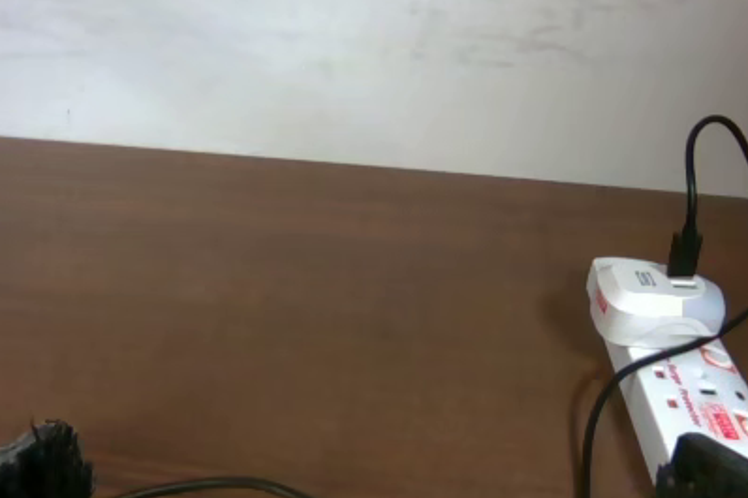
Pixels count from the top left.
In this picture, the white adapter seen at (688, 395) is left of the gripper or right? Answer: right
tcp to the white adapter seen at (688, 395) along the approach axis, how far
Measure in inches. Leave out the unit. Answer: 7.3
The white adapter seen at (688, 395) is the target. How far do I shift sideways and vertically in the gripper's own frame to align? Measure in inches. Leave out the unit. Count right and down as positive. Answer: 6.4, 5.5
